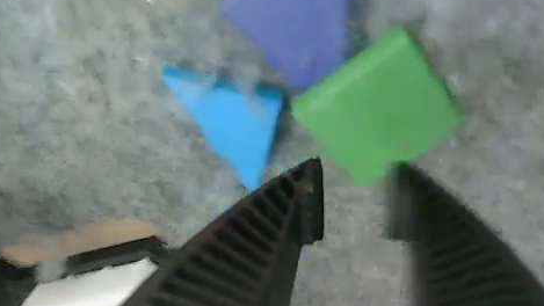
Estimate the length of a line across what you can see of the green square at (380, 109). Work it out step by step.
True size ≈ 3.7 cm
Edge pixels: (322, 150), (434, 73)
Size in the image = √((434 - 322)² + (150 - 73)²) = 136 px
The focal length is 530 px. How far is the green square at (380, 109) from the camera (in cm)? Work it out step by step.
Depth = focal length · true size / size in the image = 530 · 3.7 / 136 = 14.4 cm
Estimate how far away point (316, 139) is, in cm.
15.7
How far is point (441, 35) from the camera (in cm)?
14.1
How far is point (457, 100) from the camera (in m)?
0.149
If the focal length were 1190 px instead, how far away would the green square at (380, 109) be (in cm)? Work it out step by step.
Depth = focal length · true size / size in the image = 1190 · 3.7 / 136 = 32.4 cm
